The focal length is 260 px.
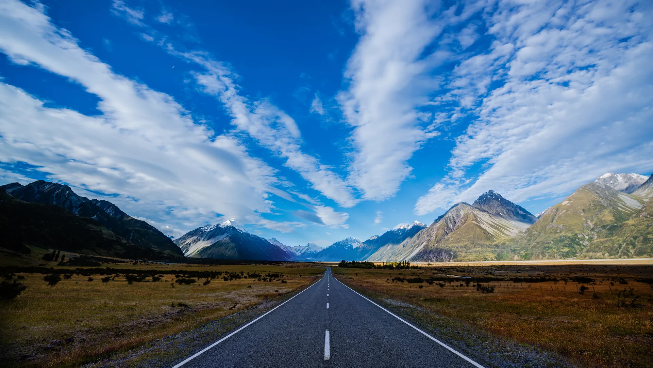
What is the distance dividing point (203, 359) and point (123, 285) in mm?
33365

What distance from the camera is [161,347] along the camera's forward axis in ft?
32.4

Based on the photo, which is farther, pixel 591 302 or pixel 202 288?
pixel 202 288

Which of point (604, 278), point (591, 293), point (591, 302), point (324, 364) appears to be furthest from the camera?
point (604, 278)

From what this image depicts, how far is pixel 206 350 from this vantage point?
8.84 metres

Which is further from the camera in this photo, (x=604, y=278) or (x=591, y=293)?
(x=604, y=278)

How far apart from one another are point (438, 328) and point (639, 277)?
81.0 m

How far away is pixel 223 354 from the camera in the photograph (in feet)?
27.4

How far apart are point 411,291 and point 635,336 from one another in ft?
80.9

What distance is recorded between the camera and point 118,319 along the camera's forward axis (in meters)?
15.0

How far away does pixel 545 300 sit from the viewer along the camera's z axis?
86.0ft

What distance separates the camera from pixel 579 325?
15797 mm

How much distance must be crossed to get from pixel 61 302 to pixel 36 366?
12886mm

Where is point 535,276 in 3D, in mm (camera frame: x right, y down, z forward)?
(57682, 25579, 70562)

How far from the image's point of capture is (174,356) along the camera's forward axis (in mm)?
8461

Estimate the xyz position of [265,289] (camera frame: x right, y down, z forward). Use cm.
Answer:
(-883, 1526, 3719)

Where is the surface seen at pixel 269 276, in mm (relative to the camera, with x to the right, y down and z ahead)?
(-15074, 24199, 67250)

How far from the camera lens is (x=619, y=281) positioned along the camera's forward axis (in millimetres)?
48250

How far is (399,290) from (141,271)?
67277 mm

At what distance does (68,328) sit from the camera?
12281 millimetres

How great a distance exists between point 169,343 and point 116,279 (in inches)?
1559

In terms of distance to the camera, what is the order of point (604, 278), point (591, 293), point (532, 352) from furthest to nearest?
1. point (604, 278)
2. point (591, 293)
3. point (532, 352)
